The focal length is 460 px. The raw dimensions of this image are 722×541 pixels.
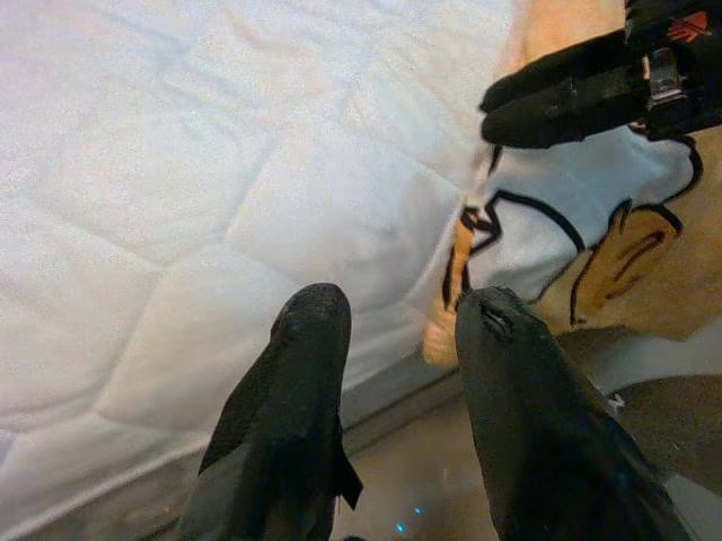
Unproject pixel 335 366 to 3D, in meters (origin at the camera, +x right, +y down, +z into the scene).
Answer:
(-0.005, 0.015, 0.075)

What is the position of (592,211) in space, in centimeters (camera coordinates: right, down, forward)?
(14.9, -4.0, 29.6)

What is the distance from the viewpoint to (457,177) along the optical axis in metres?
0.29

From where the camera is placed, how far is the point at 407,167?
0.29 metres

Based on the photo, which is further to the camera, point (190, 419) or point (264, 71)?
point (264, 71)

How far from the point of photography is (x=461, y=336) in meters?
0.10

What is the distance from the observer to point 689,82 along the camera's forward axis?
171 millimetres

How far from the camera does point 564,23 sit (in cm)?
30.6

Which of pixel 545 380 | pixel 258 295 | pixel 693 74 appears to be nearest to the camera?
pixel 545 380

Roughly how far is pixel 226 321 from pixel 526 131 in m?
0.18

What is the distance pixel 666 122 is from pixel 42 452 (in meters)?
0.33

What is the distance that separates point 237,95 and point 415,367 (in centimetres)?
24.0

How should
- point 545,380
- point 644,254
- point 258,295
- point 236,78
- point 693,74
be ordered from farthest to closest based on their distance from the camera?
point 644,254
point 236,78
point 258,295
point 693,74
point 545,380

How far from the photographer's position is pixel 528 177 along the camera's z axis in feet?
0.94

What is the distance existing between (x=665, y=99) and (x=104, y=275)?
27.4cm

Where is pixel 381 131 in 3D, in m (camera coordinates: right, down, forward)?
(0.012, -0.089, 0.289)

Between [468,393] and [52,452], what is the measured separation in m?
0.24

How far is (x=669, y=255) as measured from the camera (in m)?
0.37

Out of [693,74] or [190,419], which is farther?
[190,419]

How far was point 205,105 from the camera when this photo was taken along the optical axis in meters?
0.29

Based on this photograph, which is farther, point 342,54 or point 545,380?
point 342,54

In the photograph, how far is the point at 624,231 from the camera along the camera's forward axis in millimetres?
325

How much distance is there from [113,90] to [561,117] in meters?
0.27
